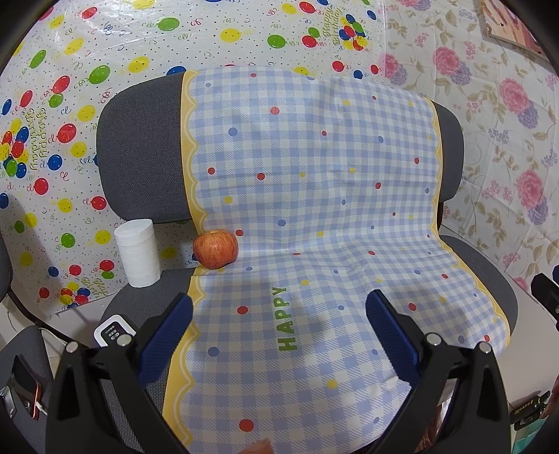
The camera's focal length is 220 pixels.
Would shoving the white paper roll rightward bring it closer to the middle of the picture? yes
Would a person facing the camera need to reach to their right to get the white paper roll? yes
